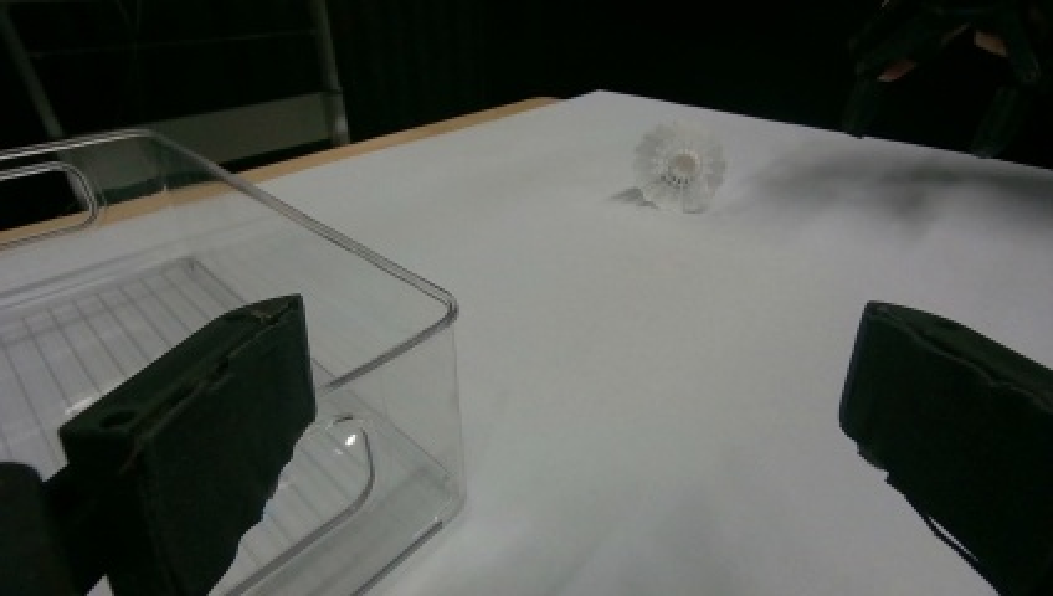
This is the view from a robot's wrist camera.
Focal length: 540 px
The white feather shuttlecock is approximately six centimetres in width.
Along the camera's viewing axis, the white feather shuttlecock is thirty-nine centimetres out.
